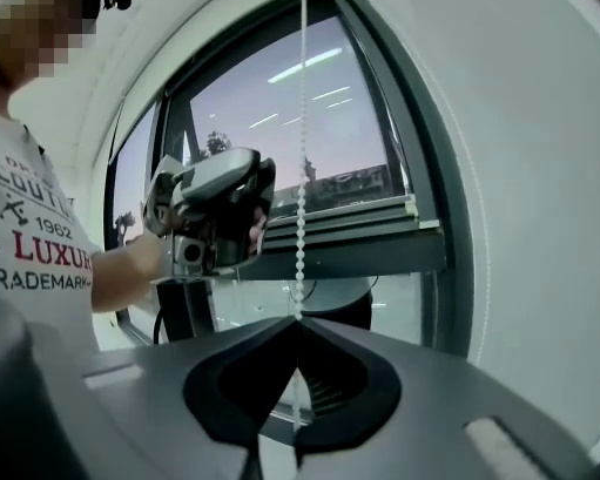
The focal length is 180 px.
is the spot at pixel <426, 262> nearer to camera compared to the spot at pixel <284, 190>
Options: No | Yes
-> Yes
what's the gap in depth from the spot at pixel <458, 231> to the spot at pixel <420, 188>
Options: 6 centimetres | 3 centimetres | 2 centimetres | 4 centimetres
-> 4 centimetres
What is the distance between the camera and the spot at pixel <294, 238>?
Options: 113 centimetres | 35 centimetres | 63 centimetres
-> 35 centimetres
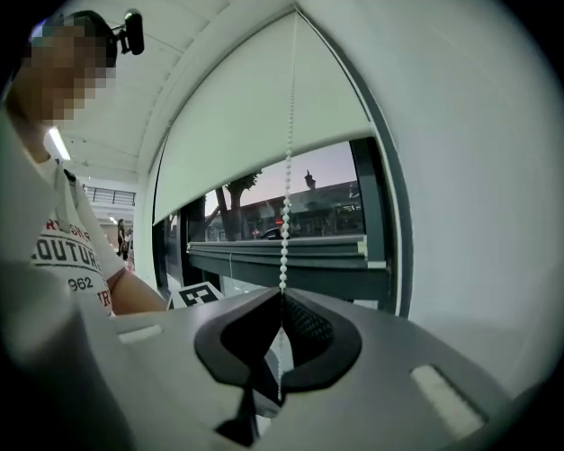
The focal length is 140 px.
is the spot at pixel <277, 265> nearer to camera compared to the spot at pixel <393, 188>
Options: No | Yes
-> No
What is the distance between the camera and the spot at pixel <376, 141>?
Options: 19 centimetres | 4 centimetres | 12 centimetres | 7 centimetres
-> 19 centimetres
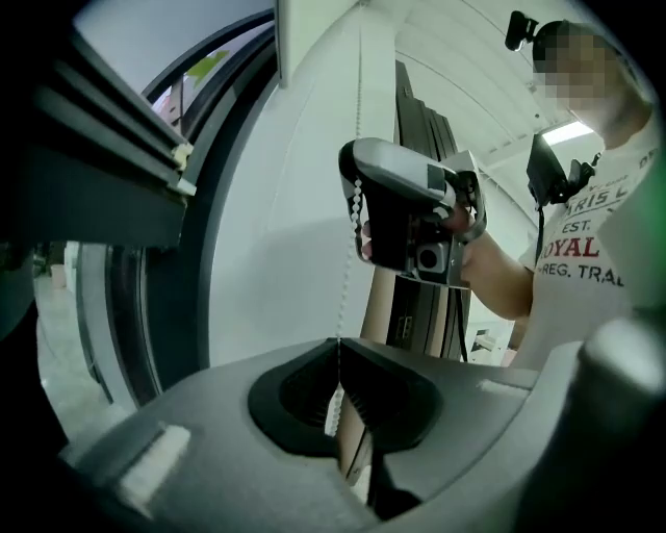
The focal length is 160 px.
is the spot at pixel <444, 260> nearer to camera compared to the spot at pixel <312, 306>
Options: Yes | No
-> Yes
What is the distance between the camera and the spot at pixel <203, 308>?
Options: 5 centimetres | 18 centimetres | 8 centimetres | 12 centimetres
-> 18 centimetres
